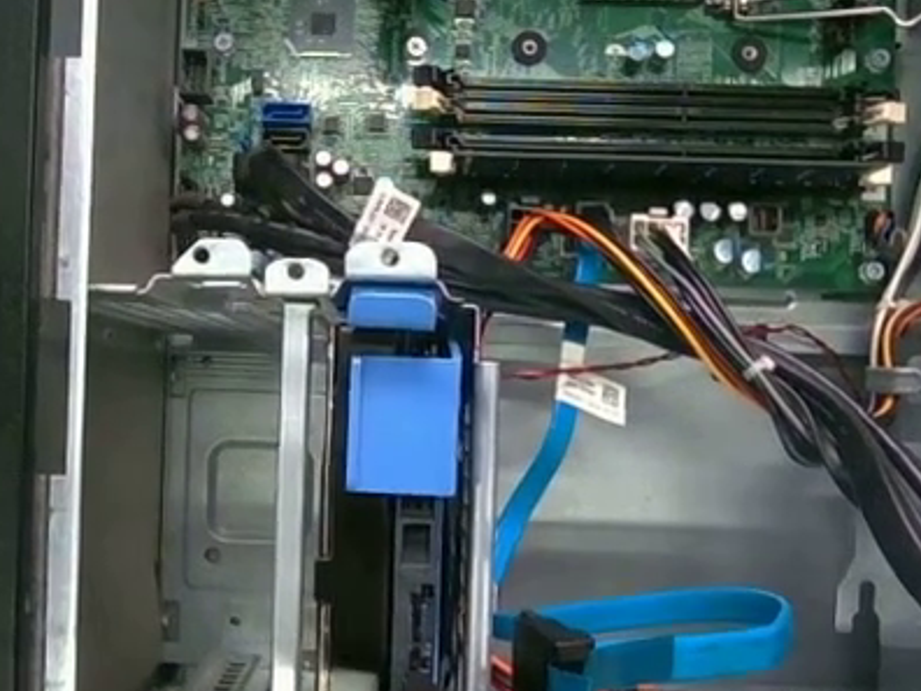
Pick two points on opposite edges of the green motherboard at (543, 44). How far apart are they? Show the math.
Actual size ≈ 24.5 cm
Endpoints: (185, 32), (897, 56)
Size in pixels = √((897 − 185)² + (56 − 32)²) = 712 px
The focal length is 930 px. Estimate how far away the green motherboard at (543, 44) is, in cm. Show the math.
Distance = focal length × actual size ÷ size in pixels = 930 × 24.5 ÷ 712 = 32.0 cm
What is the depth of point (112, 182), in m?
0.245
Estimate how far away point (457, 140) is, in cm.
30.9
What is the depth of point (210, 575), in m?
0.333
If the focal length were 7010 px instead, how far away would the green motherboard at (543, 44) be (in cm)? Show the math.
Distance = focal length × actual size ÷ size in pixels = 7010 × 24.5 ÷ 712 = 241.2 cm
